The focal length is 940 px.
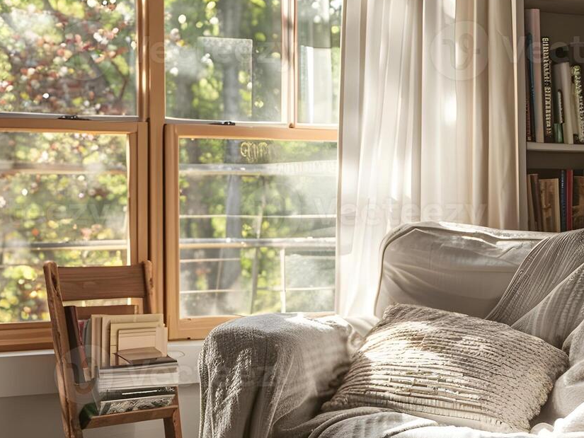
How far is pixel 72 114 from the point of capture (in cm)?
308

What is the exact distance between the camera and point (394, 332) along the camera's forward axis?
2.38 meters

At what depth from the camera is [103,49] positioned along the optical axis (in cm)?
312

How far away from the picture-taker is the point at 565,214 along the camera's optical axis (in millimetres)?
3289

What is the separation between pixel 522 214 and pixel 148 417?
1.41m

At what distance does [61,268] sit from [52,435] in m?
0.55

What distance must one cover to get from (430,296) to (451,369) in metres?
0.52

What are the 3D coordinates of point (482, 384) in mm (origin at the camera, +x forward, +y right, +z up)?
(2141, 425, -371)

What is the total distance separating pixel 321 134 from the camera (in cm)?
339

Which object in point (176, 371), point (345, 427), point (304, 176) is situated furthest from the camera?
point (304, 176)

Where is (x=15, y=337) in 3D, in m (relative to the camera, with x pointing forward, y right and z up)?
(2.98, -0.89, -0.38)

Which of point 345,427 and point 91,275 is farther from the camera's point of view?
point 91,275

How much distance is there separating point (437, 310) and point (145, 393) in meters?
0.94

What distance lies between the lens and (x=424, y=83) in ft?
10.5

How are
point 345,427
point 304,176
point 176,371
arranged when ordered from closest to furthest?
point 345,427 → point 176,371 → point 304,176

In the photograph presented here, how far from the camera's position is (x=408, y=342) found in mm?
2307

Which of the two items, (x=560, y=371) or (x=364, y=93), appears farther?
(x=364, y=93)

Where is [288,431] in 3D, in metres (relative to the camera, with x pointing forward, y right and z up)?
(2.14, -0.01, -0.48)

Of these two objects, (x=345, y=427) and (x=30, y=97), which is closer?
(x=345, y=427)

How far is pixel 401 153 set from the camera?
10.5 ft

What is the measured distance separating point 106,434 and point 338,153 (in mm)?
1199

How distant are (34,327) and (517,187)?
5.45ft

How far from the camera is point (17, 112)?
2996 mm
